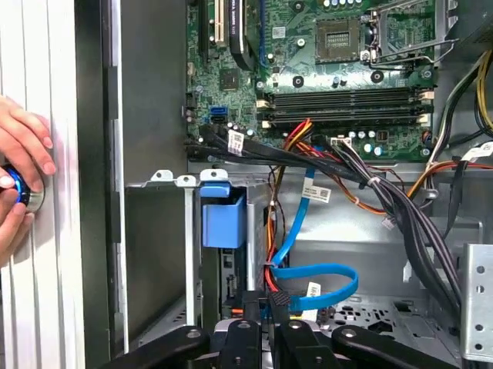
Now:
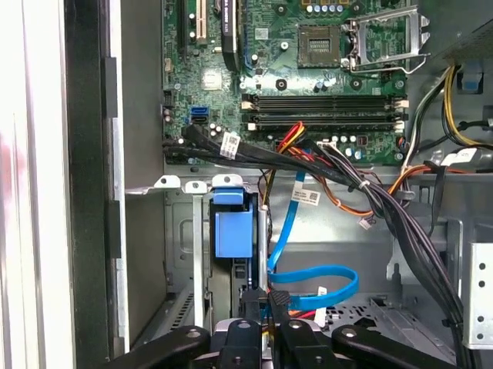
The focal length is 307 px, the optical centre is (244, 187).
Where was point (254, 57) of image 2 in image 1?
[270, 56]
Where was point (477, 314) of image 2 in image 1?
[474, 322]
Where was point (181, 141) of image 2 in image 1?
[201, 139]
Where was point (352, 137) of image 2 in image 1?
[371, 133]
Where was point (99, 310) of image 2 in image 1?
[101, 288]
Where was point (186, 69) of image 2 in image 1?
[206, 72]
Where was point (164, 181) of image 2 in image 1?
[159, 175]
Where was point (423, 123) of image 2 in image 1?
[455, 115]
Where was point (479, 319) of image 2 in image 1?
[477, 328]
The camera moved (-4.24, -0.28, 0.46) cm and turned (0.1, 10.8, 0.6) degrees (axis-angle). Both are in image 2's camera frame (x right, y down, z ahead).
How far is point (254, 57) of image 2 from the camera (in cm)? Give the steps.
Same point in image 1: (270, 56)
Lens distortion: small
Without the rotation = (270, 56) rotated by (-0.1, -10.8, -0.6) degrees = (211, 56)
Disparity in x = 211 − 254 = -43 px
Pixels from centre = 211 − 244 = -33 px
Depth = (focal length × move right − pixels from centre × move ahead) / disparity = (307 × (-4.24) − (-33) × 0.46) / (-43) = (-1301.68 − (-15.18)) / (-43) = -1286.5 / (-43) = 29.9 cm
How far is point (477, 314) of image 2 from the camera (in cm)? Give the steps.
Same point in image 1: (474, 322)
Lens distortion: small
Without the rotation = (474, 322) rotated by (-0.1, -10.8, -0.6) degrees = (395, 306)
Disparity in x = 395 − 477 = -82 px
Pixels from centre = 395 − 244 = 151 px
Depth = (focal length × move right − pixels from centre × move ahead) / disparity = (307 × (-4.24) − 151 × 0.46) / (-82) = (-1301.68 − 69.46) / (-82) = -1371.14 / (-82) = 16.7 cm
